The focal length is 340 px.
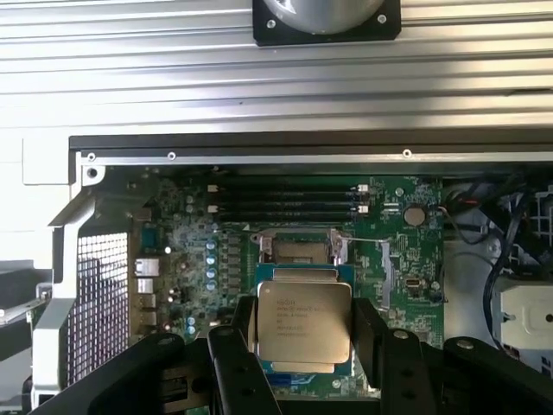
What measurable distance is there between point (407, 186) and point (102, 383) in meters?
0.327

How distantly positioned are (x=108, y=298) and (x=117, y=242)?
49 mm

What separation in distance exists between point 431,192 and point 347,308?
0.253m

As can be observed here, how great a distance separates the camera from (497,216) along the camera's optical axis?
33.7cm

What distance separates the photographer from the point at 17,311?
37.5 centimetres

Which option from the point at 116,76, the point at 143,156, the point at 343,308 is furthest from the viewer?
the point at 116,76

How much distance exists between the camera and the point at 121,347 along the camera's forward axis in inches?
11.83

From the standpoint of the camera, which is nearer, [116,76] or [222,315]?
[222,315]

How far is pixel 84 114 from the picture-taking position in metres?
0.386

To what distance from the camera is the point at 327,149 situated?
200 mm

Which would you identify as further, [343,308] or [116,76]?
[116,76]

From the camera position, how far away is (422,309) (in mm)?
343

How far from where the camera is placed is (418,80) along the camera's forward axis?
1.198 feet

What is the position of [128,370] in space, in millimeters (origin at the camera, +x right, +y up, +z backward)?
(-36, -39, -82)

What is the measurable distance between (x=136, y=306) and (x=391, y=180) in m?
0.285

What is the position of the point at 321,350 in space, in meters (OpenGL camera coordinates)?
(0.018, -0.055, -0.134)

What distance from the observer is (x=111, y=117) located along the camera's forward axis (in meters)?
0.384
